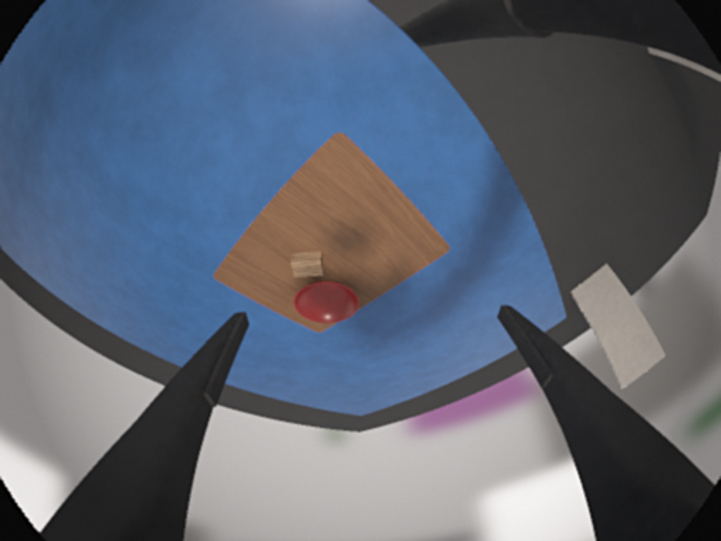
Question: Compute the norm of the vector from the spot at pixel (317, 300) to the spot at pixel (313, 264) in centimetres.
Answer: 10.6

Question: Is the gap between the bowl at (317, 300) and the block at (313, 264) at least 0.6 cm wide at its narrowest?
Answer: Yep

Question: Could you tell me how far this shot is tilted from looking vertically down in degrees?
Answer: 45

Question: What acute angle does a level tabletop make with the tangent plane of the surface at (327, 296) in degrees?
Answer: 0

